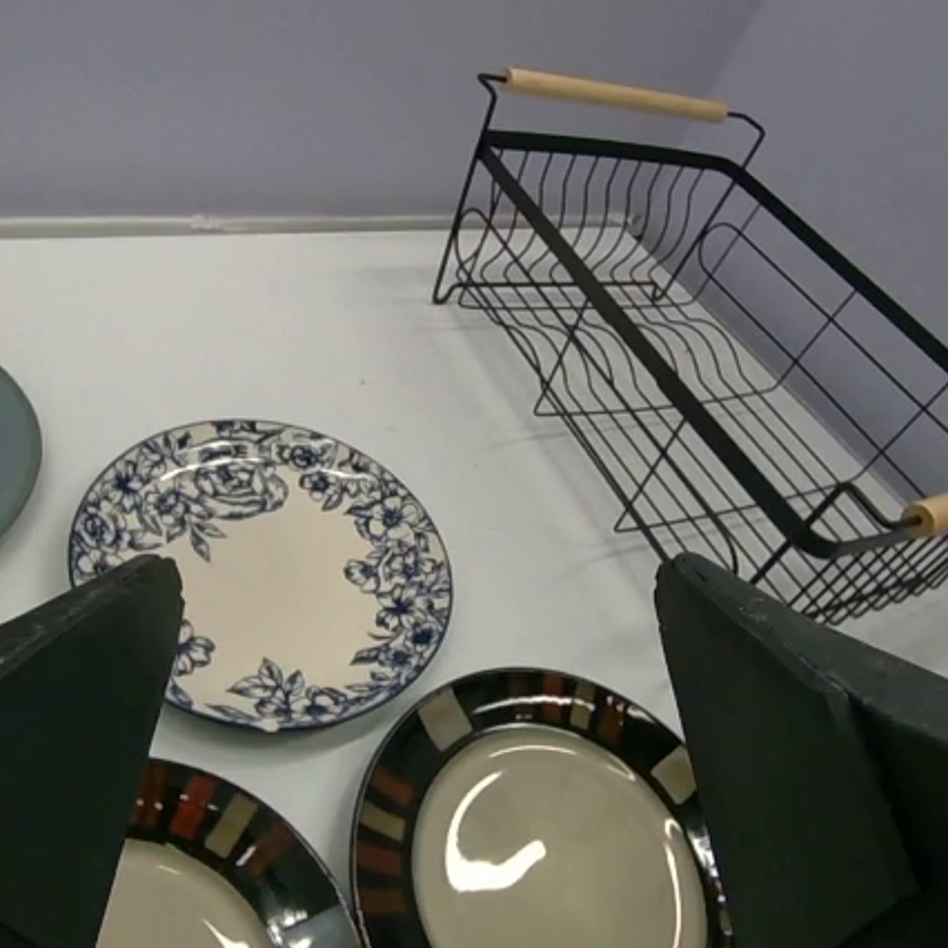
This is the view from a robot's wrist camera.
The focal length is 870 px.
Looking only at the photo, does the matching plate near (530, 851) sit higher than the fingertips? No
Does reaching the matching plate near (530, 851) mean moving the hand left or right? Right
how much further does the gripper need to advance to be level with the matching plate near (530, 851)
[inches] About 1.9 in
